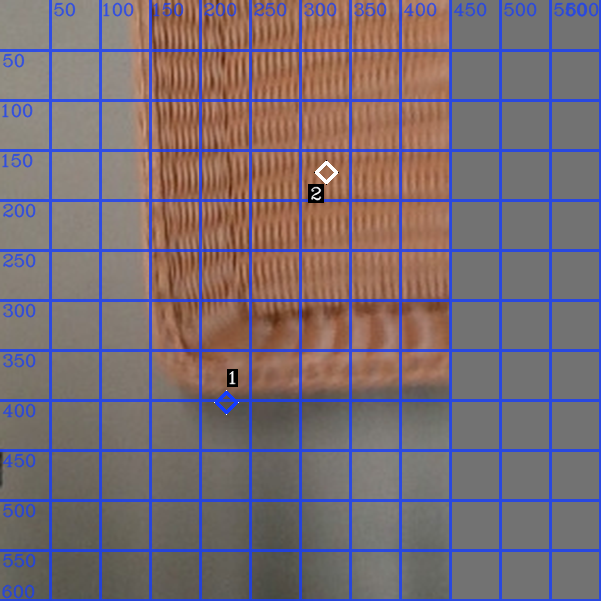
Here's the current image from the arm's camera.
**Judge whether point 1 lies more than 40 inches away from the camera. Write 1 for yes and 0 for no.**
0

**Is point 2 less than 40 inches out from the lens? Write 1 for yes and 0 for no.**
1

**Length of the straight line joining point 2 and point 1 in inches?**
6.3

